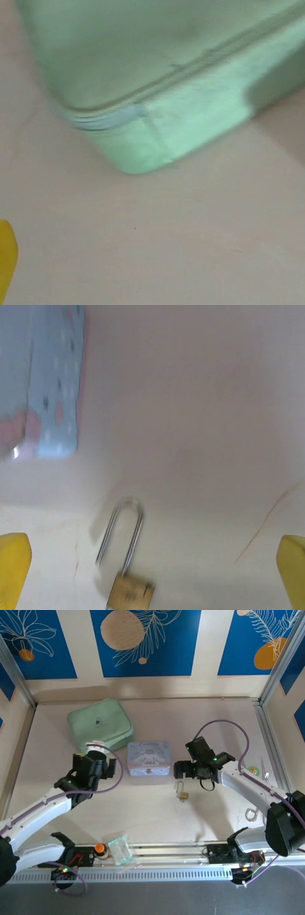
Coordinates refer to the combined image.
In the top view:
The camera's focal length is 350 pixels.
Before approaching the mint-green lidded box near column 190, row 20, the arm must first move 0.2 cm right and 1.8 cm up.
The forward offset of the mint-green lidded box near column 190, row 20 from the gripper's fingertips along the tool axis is 17.4 cm.
